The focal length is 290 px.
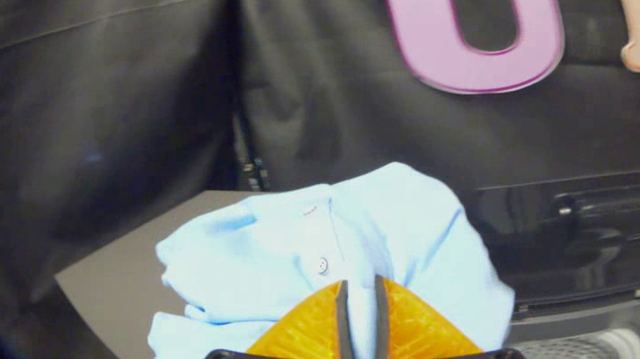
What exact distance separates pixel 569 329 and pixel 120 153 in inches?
26.52

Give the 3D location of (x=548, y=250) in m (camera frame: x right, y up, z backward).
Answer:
(0.262, -0.103, -0.260)

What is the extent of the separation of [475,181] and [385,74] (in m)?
0.270

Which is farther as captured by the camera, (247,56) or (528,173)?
(247,56)

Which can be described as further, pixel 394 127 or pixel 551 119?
pixel 394 127

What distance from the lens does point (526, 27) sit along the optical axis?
294mm

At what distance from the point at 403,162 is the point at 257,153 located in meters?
0.306

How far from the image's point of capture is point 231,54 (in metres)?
0.527

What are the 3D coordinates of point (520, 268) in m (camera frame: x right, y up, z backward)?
(0.241, -0.133, -0.286)

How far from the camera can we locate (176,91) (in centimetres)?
43.5

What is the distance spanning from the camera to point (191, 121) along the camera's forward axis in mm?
479

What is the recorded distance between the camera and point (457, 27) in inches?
14.12

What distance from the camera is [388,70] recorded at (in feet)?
1.502

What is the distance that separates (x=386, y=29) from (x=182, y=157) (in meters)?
0.424

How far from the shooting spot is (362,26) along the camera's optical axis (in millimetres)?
438

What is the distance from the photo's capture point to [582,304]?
0.237 m

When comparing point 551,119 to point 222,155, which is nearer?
point 551,119

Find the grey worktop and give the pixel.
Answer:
(111, 280)

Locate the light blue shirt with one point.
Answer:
(327,253)

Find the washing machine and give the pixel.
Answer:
(597,334)
